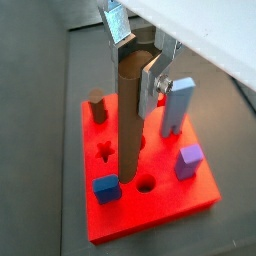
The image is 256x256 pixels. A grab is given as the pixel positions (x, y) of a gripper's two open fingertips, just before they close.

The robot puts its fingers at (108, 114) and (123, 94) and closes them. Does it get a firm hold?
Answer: No

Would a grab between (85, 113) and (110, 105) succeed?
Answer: Yes

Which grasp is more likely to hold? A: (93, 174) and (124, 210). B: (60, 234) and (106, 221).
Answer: A

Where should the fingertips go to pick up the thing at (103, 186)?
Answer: [[87, 196], [128, 186]]

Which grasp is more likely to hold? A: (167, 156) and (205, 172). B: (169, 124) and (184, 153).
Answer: A

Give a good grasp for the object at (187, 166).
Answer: [[180, 147], [193, 184]]

